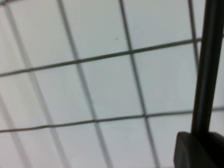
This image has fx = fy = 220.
Using depth, how far is point [132, 27] from point [93, 131]? Answer in a sentence.
I'd say 129 mm.
please estimate depth for point [76, 157]
Tell me briefly.
286 mm from the camera.
Which is farther from the spot the photo was taken from, point [132, 27] or point [50, 66]? Tell me briefly.
Point [50, 66].
Distance between point [29, 74] and point [63, 35] please
Tell me briefly.
Around 67 mm, point to point.
distance camera point [63, 35]
Tell me briefly.
Looks like 234 mm.
Point [140, 136] is how far from the camera? Answer in a sentence.
It's roughly 253 mm from the lens.
Next, the distance between point [50, 66] and point [140, 136]. Answer in a sentence.
It comes to 131 mm.
